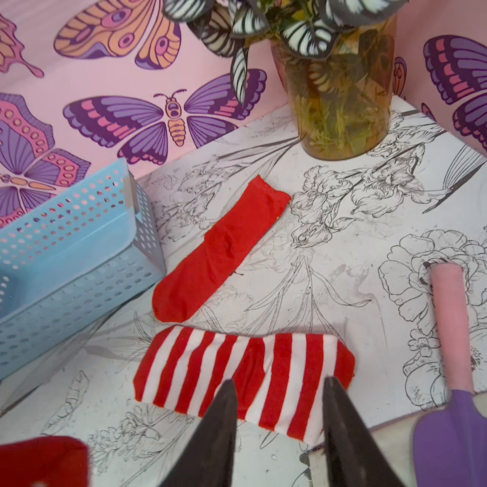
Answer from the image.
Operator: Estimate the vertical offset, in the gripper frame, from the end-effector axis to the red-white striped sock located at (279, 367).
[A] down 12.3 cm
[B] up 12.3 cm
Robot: A
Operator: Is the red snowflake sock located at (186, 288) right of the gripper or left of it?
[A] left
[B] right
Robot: A
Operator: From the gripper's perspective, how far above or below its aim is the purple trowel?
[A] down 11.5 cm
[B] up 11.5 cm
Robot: A
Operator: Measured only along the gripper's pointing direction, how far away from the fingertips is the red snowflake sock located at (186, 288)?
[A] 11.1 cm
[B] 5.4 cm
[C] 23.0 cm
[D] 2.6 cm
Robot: C
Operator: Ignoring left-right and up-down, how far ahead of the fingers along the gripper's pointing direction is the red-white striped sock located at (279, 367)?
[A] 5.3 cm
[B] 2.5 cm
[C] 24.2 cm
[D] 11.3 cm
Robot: D
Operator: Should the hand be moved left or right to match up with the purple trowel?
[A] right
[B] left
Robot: A
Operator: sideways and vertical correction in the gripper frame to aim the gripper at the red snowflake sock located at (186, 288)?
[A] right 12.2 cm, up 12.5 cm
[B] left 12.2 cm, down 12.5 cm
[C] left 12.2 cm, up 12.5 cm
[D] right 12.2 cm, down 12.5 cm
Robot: B
